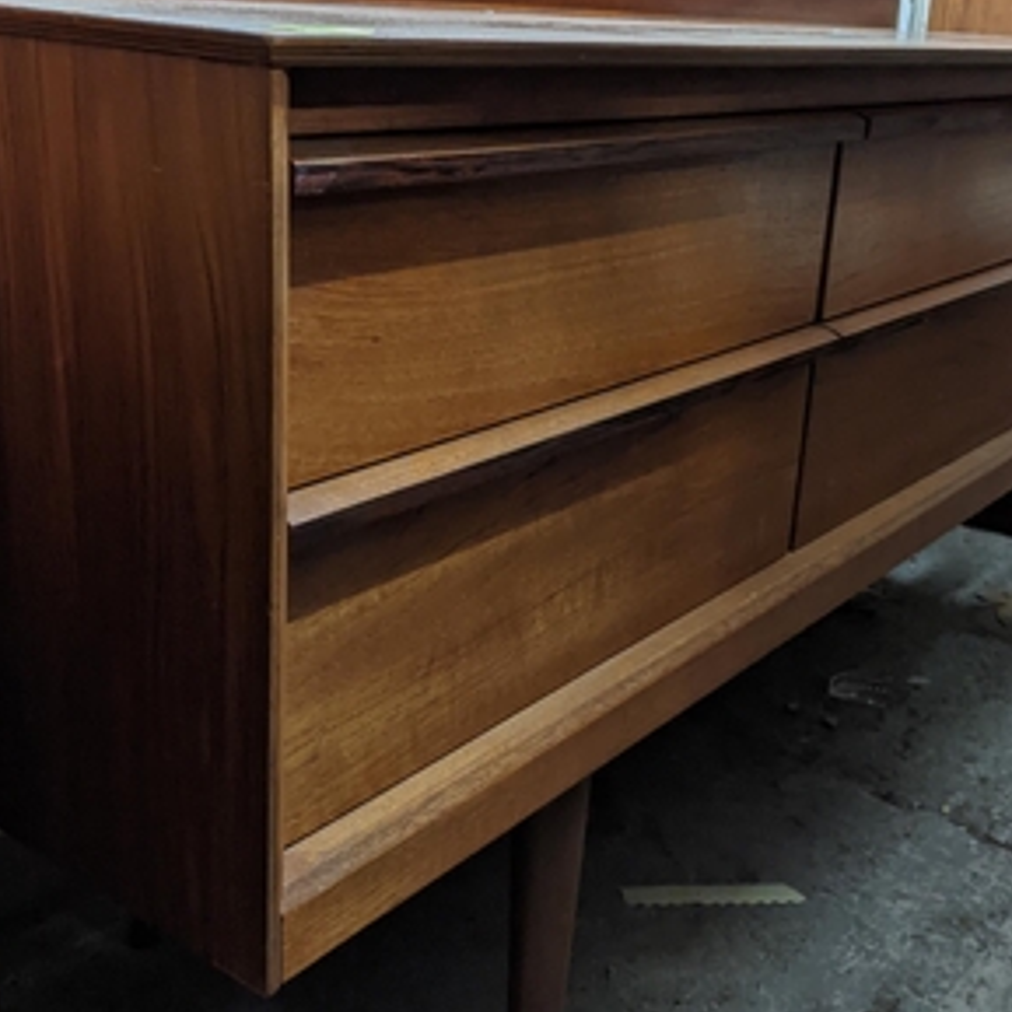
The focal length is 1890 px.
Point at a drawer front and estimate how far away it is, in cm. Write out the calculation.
Pixel: (534, 292)
Edge pixels: (288, 362), (821, 215)
Size in the image = √((821 − 288)² + (362 − 215)²) = 553 px
Physical size ≈ 32.0 cm
Depth = focal length × physical size / size in the image = 1890 × 32.0 / 553 = 109.4 cm
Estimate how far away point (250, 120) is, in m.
0.912
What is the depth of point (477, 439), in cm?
108.1
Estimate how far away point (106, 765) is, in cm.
109.9
